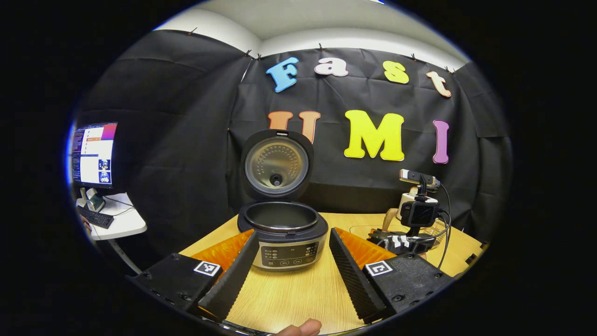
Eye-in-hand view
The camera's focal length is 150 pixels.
[request] i need the depth for the surface at column 293, row 163
[reply] 45.5 cm
[request] For this photo, is the surface at column 283, row 159 or the surface at column 340, row 147 closer to the camera?
[reply] The surface at column 283, row 159
[request] Which of these is closer to the viewer: the surface at column 213, row 90 or the surface at column 261, row 261?
[reply] The surface at column 261, row 261
